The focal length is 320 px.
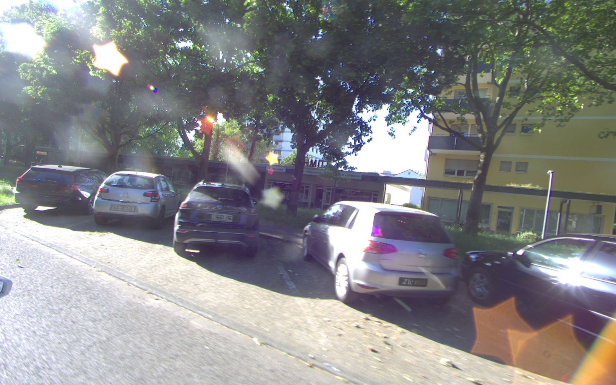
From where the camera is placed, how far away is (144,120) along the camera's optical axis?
27.9 m

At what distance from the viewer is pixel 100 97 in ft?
68.3

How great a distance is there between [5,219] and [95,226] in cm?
204

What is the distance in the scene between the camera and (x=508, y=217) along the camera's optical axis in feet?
80.5

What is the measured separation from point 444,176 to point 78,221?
24837 mm

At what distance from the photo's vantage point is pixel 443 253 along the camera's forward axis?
14.3 ft

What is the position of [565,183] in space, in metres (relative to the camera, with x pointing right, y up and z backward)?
(18.15, 1.17, -22.41)

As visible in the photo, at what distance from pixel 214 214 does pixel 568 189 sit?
25.8m

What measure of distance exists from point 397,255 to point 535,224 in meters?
24.7

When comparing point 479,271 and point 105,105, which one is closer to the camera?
point 479,271

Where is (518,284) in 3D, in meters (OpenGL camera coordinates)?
(2.99, -1.14, -4.53)

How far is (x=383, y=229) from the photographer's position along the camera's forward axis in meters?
4.33

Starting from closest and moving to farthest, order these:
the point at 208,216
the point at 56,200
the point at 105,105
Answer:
the point at 208,216
the point at 56,200
the point at 105,105

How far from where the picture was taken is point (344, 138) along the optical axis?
17816 mm

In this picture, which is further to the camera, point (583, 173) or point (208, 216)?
point (583, 173)

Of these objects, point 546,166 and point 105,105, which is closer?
point 105,105

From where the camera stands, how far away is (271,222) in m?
12.7

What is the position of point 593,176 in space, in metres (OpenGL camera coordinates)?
(19.48, 1.64, -21.69)

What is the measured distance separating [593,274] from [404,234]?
7.27ft

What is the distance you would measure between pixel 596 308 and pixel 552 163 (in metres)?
24.2

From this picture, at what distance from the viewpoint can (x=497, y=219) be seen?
24.9 meters

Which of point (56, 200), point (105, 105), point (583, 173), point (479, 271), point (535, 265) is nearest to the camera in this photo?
point (535, 265)

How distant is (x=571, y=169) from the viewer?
22.3 meters
